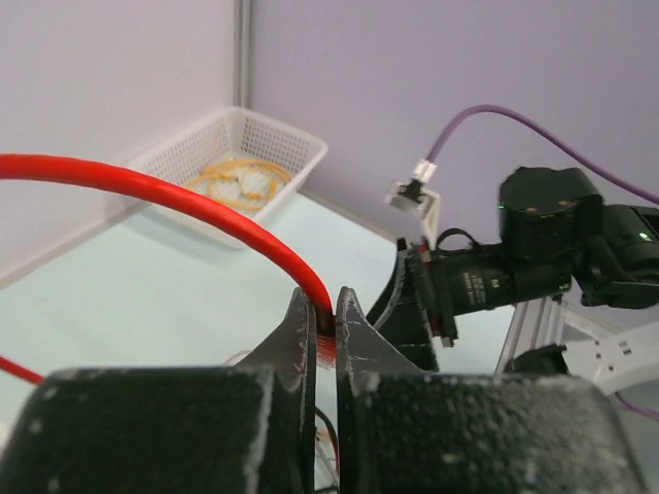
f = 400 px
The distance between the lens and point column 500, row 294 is 13.8 in.
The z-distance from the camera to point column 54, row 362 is 21.3 in.
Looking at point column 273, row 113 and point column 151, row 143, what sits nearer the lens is point column 151, row 143.
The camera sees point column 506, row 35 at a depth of 24.1 in.
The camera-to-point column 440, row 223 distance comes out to 33.6 in.
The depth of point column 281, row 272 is 28.6 in.
